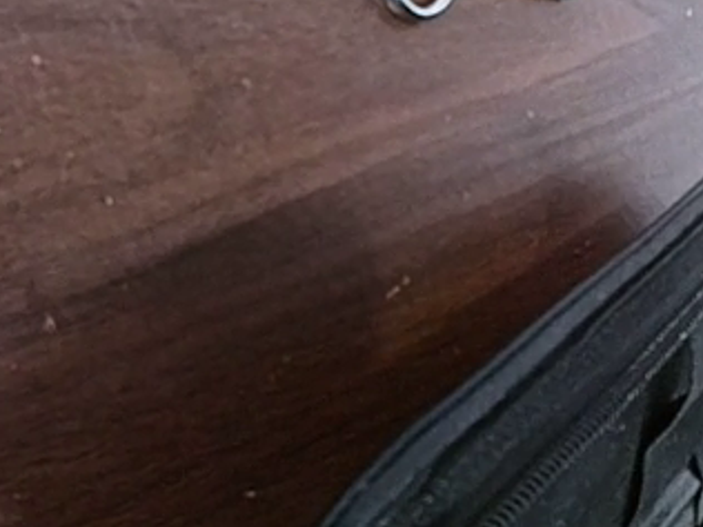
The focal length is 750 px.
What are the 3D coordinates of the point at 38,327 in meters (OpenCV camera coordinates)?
(-0.053, 0.011, 0.120)

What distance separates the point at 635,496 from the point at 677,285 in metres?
0.072

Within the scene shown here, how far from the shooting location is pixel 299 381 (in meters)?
0.147

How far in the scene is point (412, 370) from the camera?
16.3 cm

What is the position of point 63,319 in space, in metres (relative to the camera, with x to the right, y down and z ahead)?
(-0.050, 0.009, 0.123)

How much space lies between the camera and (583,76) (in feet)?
0.694

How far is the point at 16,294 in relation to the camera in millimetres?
119

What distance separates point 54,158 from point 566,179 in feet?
0.442

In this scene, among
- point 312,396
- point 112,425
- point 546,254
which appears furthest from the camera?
point 546,254

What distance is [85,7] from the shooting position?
5.14 inches

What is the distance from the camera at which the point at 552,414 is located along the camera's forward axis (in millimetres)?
123

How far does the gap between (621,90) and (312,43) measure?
0.373ft

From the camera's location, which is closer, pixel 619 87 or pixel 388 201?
pixel 388 201

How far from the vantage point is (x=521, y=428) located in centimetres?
11.6

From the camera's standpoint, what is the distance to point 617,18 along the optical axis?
227 millimetres

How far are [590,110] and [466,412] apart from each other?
5.23 inches

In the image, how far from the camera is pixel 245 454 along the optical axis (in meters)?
0.139

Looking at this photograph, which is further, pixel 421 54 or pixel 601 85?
pixel 601 85

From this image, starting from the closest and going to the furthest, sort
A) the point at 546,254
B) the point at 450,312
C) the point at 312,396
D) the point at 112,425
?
the point at 112,425 < the point at 312,396 < the point at 450,312 < the point at 546,254

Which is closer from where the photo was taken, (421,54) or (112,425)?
(112,425)

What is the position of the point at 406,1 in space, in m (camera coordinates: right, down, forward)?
(0.013, -0.063, 0.171)

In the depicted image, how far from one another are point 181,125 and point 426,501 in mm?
83

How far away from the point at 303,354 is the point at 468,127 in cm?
7.2
